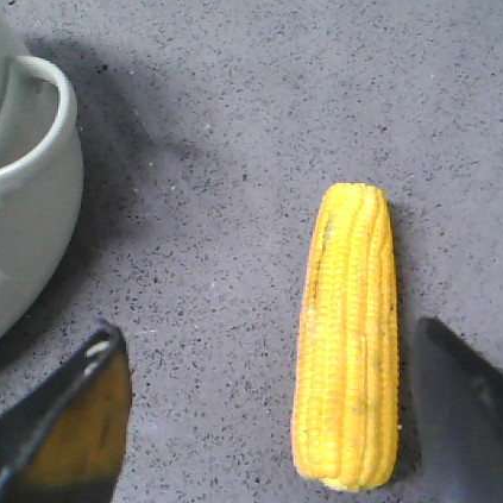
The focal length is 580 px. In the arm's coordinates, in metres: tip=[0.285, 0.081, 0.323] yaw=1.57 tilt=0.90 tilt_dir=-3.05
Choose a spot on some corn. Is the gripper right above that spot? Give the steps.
Corn: at (345, 420)
Going straight down, the gripper lands at: (316, 465)
Offset right in the image ≈ 0.014 m
Offset up in the image ≈ 0.017 m
Image right, in the arm's axes = (cos(yaw), sin(yaw)) = (cos(1.57), sin(1.57)) = (0.001, 1.000)
Image up, in the arm's axes = (-sin(yaw), cos(yaw)) = (-1.000, 0.001)
Move = offset right × image right + offset up × image up = 0.014 × (0.001, 1.000) + 0.017 × (-1.000, 0.001) = (-0.017, 0.014) m
New position = tip + move = (0.285, 0.081) + (-0.017, 0.014) = (0.268, 0.095) m
Distance to move = √((-0.017)² + 0.014²) = 0.022 m
Lined up (within 0.02 m)? 0.022 ≥ 0.02, so no
